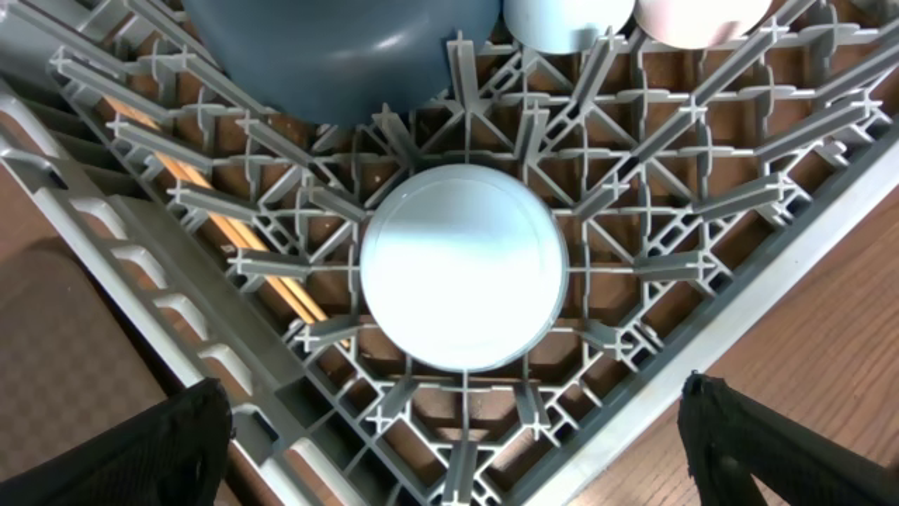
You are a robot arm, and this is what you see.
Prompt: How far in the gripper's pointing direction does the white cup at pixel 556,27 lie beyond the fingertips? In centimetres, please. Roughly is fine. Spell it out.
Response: twenty-one centimetres

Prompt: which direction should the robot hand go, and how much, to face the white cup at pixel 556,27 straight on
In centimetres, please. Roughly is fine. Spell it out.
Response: right: six centimetres; up: eight centimetres

